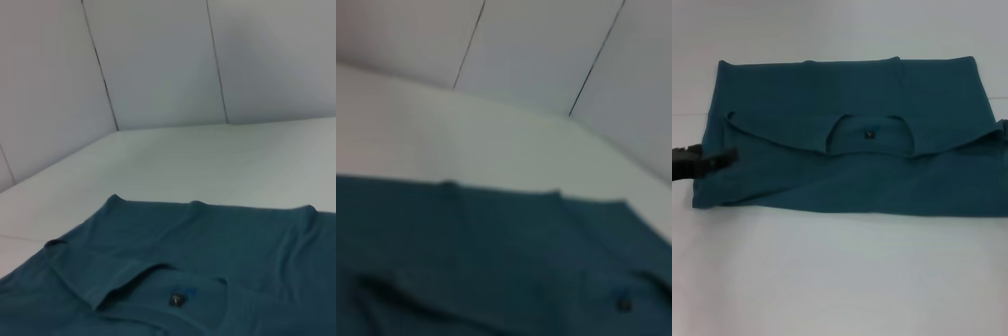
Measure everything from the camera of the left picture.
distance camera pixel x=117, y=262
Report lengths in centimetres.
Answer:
It's roughly 58.6cm from the lens.
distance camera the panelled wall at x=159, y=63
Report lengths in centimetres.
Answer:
It's roughly 115.5cm from the lens.
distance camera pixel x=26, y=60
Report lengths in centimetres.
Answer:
It's roughly 108.2cm from the lens.
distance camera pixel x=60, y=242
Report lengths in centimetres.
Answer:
It's roughly 68.8cm from the lens.
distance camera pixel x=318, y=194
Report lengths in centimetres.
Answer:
It's roughly 63.1cm from the lens.
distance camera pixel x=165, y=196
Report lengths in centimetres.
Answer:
It's roughly 76.5cm from the lens.
